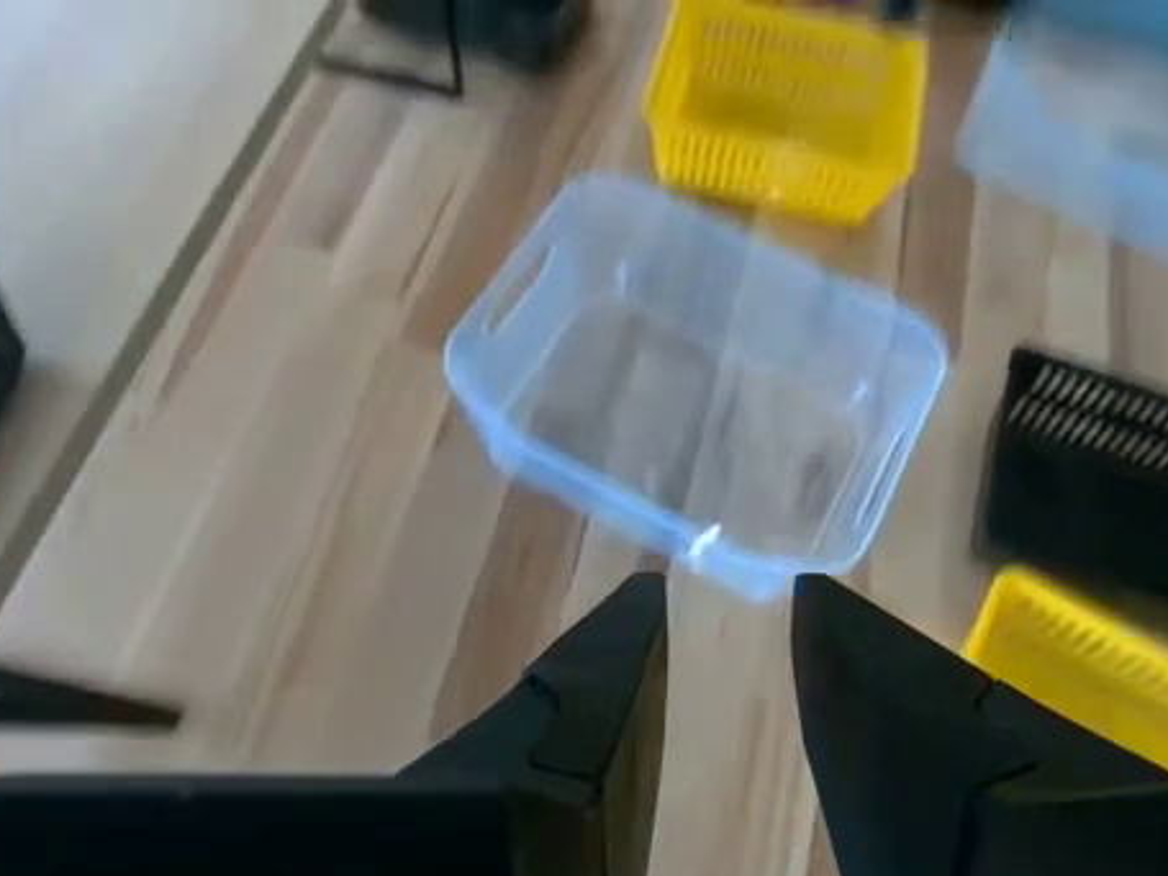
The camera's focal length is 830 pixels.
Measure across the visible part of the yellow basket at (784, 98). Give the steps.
Real size ≈ 15.8 cm
Edges: (650, 79), (918, 135)
Size in the image = √((918 - 650)² + (135 - 79)²) = 274 px
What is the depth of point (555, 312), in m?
0.464
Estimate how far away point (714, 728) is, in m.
0.384
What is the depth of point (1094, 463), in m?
0.455
